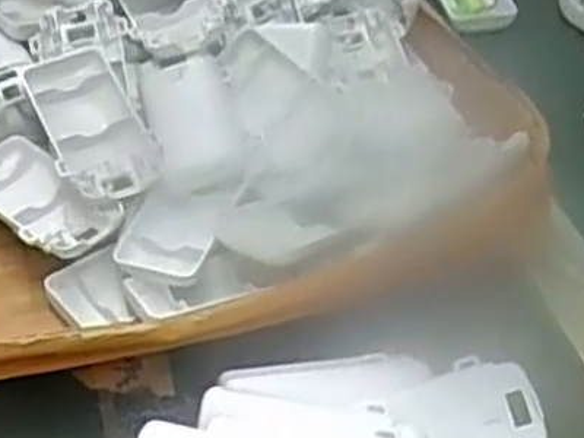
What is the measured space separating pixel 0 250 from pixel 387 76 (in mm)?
235

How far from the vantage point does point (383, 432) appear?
428mm

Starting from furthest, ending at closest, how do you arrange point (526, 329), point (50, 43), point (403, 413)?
point (50, 43), point (526, 329), point (403, 413)

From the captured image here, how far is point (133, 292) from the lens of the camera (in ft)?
1.609

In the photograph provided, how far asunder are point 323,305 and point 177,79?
0.476 ft

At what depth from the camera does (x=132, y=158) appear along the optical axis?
0.511 m

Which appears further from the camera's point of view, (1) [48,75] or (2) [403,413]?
(1) [48,75]

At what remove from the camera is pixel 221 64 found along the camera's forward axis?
55.4 cm

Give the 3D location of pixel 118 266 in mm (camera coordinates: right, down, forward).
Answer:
(-81, 22, 488)

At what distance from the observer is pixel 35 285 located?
508 mm

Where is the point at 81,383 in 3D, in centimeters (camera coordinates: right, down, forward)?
(-9.9, 7.7, 48.1)

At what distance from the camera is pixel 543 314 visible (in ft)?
1.663

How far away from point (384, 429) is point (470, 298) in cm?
9.9

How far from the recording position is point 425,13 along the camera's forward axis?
2.069ft

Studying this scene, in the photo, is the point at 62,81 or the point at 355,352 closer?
the point at 355,352

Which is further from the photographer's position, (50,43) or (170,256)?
(50,43)

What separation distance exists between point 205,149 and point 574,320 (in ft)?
0.629

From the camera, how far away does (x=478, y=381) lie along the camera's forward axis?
18.24 inches

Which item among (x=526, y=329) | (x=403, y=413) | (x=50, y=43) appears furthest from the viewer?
(x=50, y=43)

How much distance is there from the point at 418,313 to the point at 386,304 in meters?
0.015

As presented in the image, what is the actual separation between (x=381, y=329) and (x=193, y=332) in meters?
0.086

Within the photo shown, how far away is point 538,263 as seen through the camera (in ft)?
1.715

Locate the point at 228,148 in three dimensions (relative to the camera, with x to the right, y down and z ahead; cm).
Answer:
(-3.2, -3.5, 52.7)
